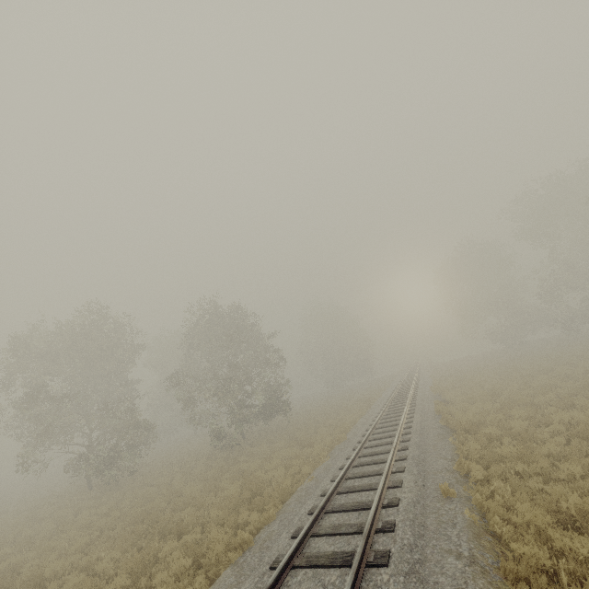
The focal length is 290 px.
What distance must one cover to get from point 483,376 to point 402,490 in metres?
20.0

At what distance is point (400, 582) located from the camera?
193 inches

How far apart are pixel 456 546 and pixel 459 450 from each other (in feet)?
18.2

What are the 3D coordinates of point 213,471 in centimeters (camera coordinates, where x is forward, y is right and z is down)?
(1675, -458, 1008)

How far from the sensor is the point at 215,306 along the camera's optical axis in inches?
1021

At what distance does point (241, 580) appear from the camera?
6.30m

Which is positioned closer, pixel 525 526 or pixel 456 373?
pixel 525 526

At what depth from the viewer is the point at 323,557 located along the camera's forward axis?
5.97 metres

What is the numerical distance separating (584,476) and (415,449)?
4.94 meters

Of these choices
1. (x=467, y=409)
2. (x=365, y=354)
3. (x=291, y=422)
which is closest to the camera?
(x=467, y=409)

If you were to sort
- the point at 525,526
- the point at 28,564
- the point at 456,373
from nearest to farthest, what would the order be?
the point at 525,526 < the point at 28,564 < the point at 456,373

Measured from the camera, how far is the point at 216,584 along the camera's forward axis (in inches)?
256

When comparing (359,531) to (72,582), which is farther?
(72,582)

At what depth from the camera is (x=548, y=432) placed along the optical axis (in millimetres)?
10305

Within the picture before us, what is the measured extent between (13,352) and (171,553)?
21.7 meters

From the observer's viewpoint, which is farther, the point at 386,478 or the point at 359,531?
the point at 386,478

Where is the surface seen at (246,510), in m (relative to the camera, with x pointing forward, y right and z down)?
(10.71, -1.76, 7.85)

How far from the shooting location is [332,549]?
623 centimetres

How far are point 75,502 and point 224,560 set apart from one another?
1977 cm

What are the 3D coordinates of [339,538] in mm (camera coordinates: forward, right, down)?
(6566, 995, 5448)

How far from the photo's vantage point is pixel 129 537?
10.7 m

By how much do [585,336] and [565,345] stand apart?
448cm
